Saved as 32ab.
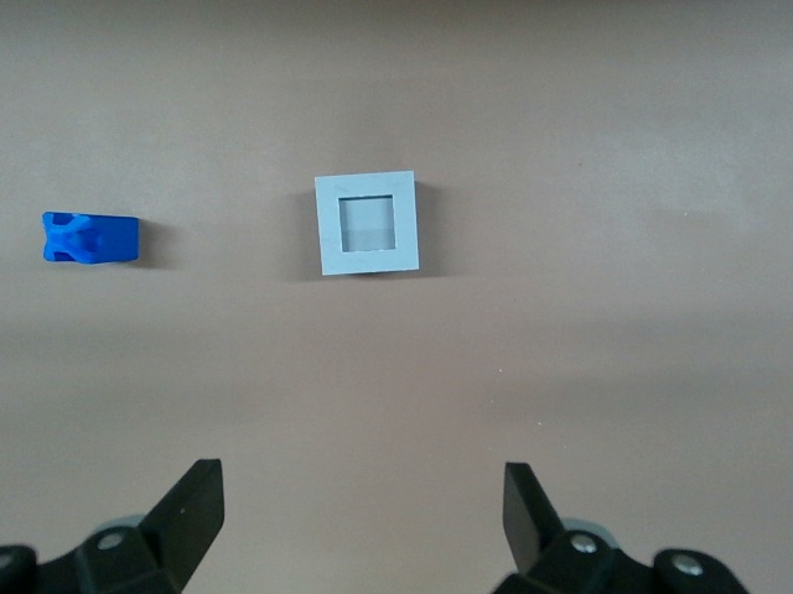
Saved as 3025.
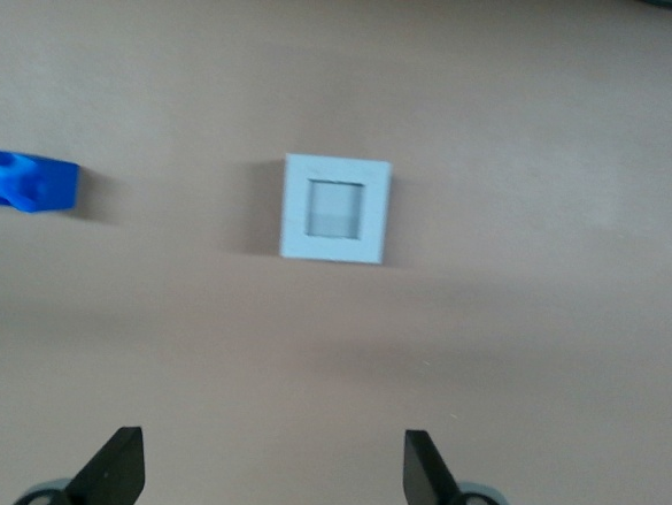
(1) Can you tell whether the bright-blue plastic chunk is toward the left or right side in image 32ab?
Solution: left
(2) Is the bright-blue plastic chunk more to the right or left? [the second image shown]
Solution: left
